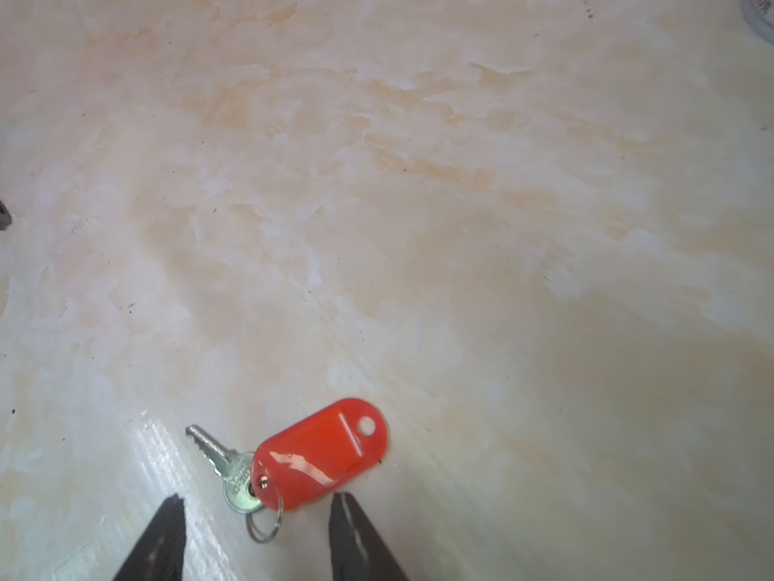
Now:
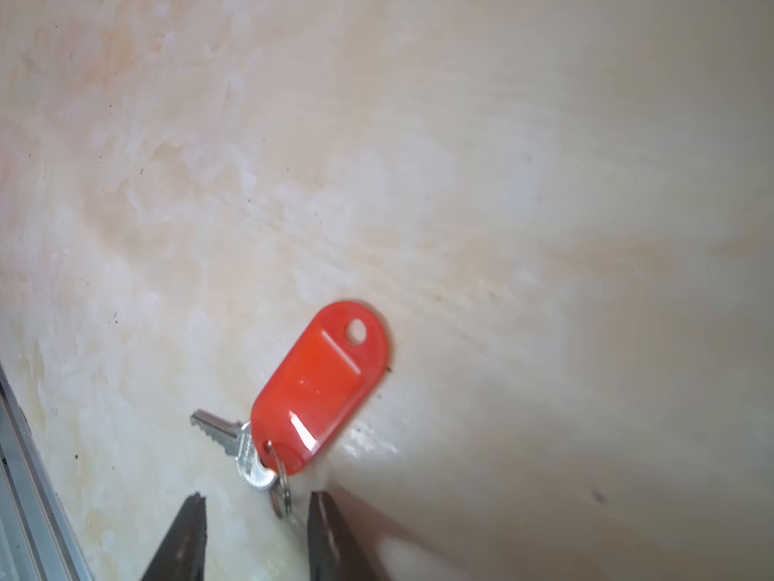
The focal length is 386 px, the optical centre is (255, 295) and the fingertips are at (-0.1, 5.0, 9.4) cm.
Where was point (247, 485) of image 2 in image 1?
[228, 504]
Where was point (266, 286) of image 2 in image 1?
[301, 359]
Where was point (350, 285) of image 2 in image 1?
[371, 392]
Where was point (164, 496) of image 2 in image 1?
[121, 486]
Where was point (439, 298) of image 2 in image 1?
[429, 430]
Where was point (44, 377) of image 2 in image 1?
[2, 317]
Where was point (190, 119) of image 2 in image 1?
[279, 204]
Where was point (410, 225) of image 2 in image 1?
[425, 375]
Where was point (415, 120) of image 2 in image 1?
[450, 315]
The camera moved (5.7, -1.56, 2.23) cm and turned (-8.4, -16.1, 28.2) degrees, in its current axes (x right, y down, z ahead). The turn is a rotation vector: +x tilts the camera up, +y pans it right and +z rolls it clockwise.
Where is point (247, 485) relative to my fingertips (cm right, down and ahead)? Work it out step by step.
Same point in image 1: (228, 504)
Lens distortion: small
With the camera's turn undone = (228, 504) rotated by (8.4, 16.1, -28.2) degrees = (421, 409)
Shift in x = 421 - 247 = 174 px
Pixels from centre = 421 - 255 = 166 px
Depth = (focal length * move right - pixels from centre * move ahead) / shift = (386 * 5.7 - 166 * 2.23) / 174 = (2200.2 - 370.18) / 174 = 1830.02 / 174 = 10.5 cm
Right of the camera: about -0.2 cm
Down from the camera: about 4.9 cm
From the fingertips = (right, down, depth) - fingertips = (-0.2, 4.9, 10.5) - (-0.1, 5.0, 9.4) = (-0.1, -0.1, 1.1) cm
Between the fingers? maybe
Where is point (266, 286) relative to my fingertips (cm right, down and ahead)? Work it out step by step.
Same point in image 1: (301, 359)
Lens distortion: small
With the camera's turn undone = (301, 359) rotated by (8.4, 16.1, -28.2) degrees = (426, 248)
Shift in x = 426 - 266 = 160 px
Pixels from centre = 426 - 255 = 171 px
Depth = (focal length * move right - pixels from centre * move ahead) / shift = (386 * 5.7 - 171 * 2.23) / 160 = (2200.2 - 381.33) / 160 = 1818.87 / 160 = 11.4 cm
Right of the camera = (x - centre x) * depth / focal length = (266 - 255) * 11.4 / 386 = 0.3 cm
Down from the camera = (y - centre y) * depth / focal length = (286 - 295) * 11.4 / 386 = -0.3 cm
From the fingertips = (right, down, depth) - fingertips = (0.3, -0.3, 11.4) - (-0.1, 5.0, 9.4) = (0.4, -5.3, 2.0) cm
Between the fingers? no
